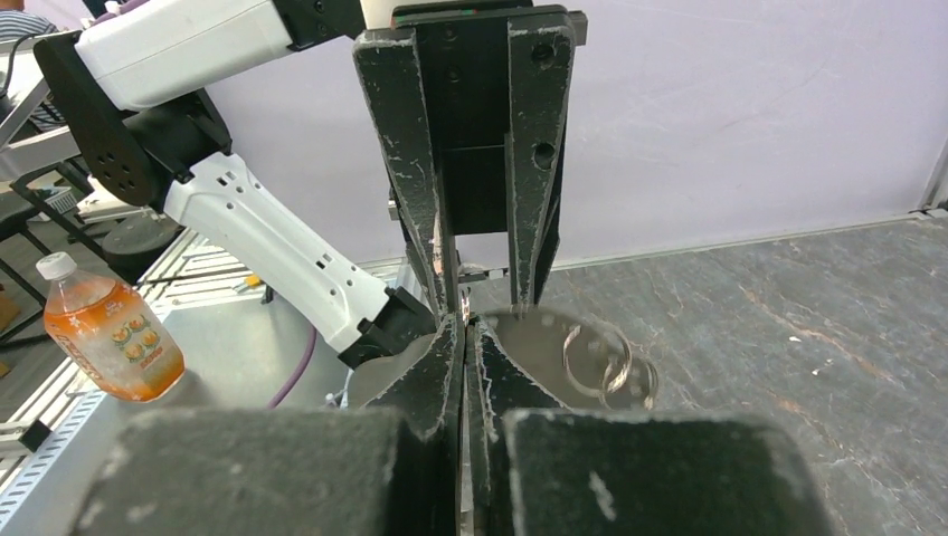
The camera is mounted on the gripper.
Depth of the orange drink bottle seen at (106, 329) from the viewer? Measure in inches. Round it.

21

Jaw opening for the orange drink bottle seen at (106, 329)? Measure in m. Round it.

0.10

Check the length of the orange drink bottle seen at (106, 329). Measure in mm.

199

